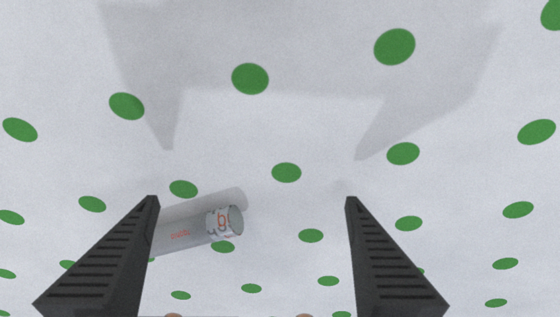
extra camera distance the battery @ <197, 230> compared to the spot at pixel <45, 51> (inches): 1.9
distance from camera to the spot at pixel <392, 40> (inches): 4.6
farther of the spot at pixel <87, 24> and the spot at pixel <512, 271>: spot at pixel <512, 271>
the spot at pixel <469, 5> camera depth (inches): 4.3
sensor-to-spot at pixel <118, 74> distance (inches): 5.1
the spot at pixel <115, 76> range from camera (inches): 5.1
